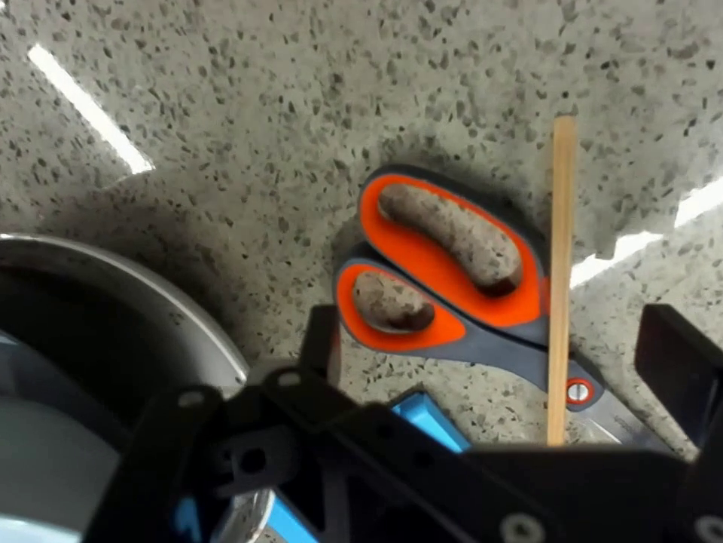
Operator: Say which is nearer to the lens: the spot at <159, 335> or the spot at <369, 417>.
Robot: The closer one is the spot at <369, 417>.
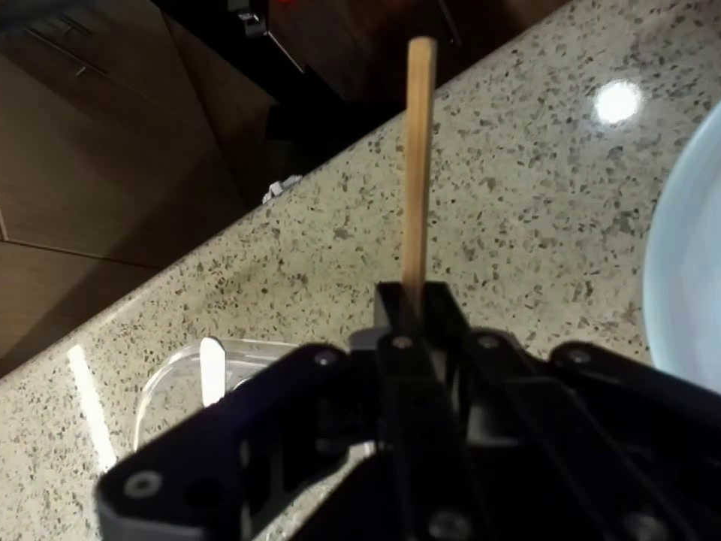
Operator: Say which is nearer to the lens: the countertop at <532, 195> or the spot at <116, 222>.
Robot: The closer one is the countertop at <532, 195>.
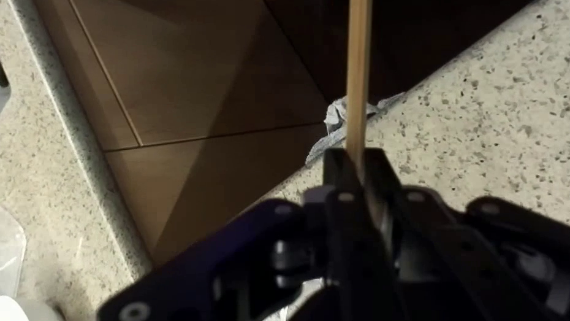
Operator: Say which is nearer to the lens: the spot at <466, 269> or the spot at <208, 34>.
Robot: The closer one is the spot at <466, 269>.
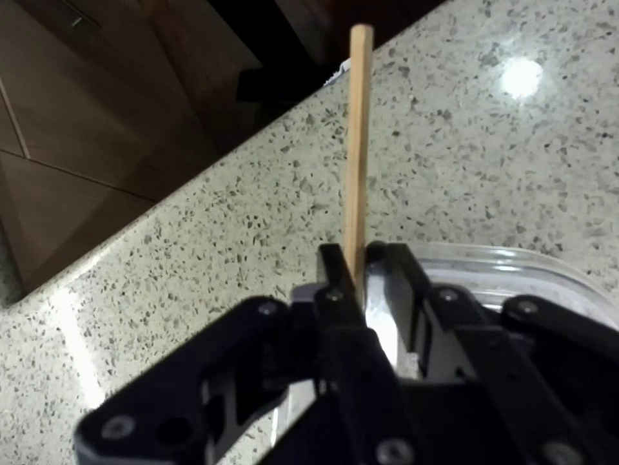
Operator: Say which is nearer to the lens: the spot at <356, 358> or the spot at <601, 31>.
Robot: The closer one is the spot at <356, 358>.
